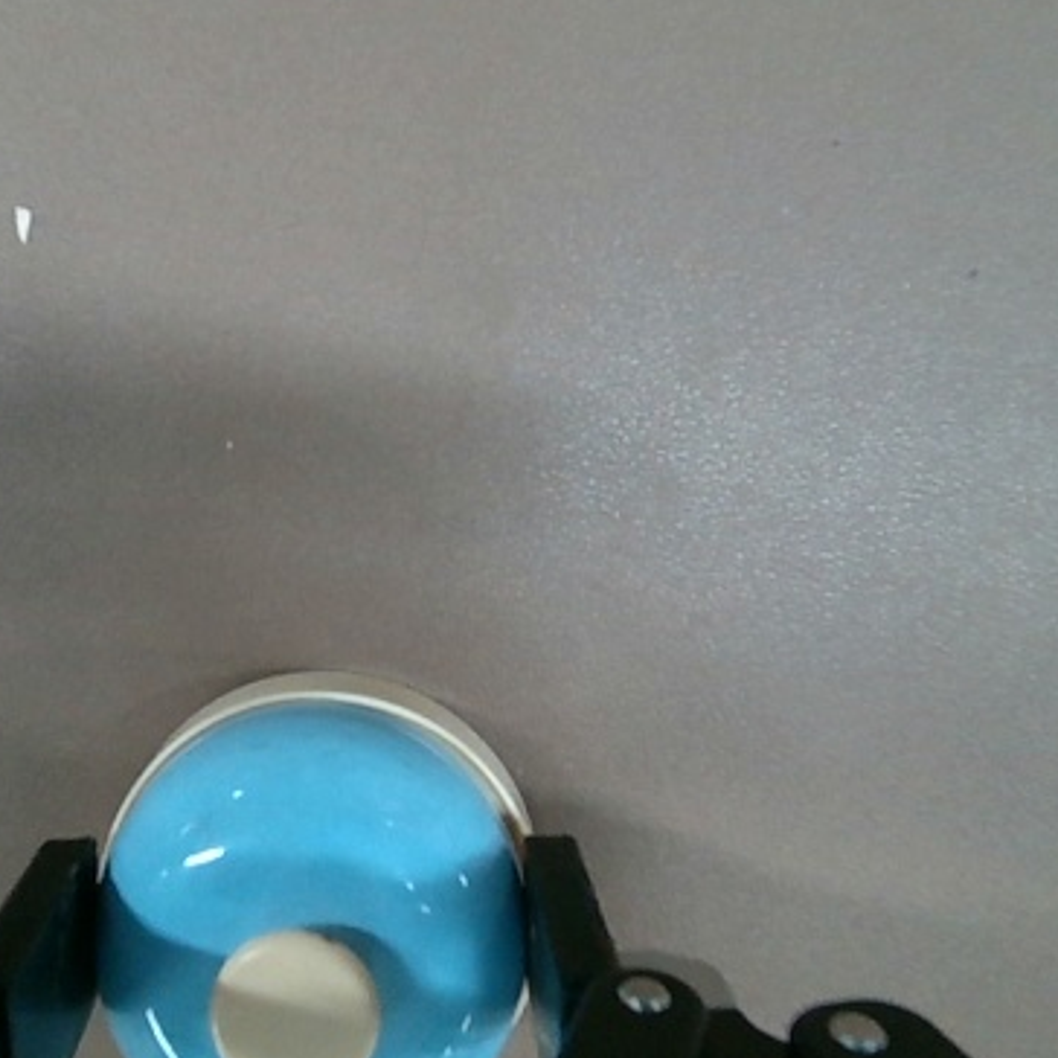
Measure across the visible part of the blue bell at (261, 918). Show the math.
Actual span ~ 5.3 cm
Endpoints: (103, 913), (522, 927)
Span in pixels = sqrt((522 - 103)**2 + (927 - 913)**2) = 419 px
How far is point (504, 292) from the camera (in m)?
0.166
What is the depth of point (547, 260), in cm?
16.6
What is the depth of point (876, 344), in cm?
16.4
